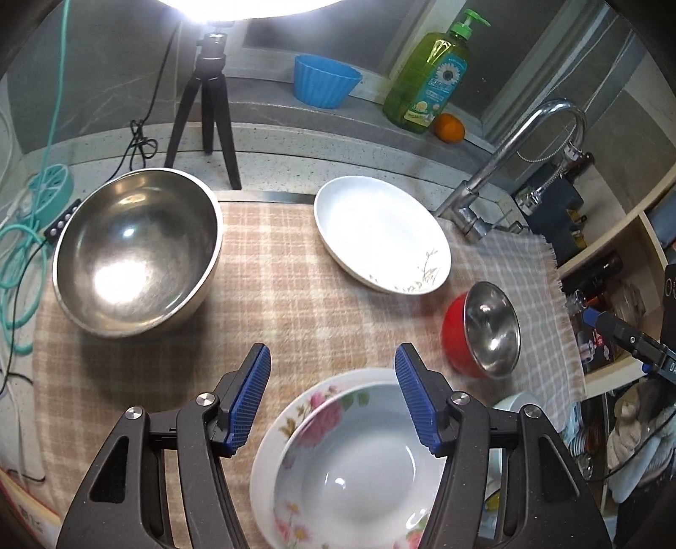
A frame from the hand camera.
Q1. Which sits further from the lens, pixel [236, 93] or the checked cloth at [287, 296]?
A1. Pixel [236, 93].

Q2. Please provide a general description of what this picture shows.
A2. The picture shows two black gripper jaws with blue pads above a cloth-covered counter holding several bowls and dishes, with a curved metal tap, a green bottle and a black tripod behind them.

Q3. The floral plate at [271, 444] or the red bowl at [482, 330]: which one is nearer the camera?
A3. The floral plate.

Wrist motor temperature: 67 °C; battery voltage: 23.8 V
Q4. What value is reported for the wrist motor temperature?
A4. 67 °C

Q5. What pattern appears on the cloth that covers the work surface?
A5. The cloth bears a checked pattern.

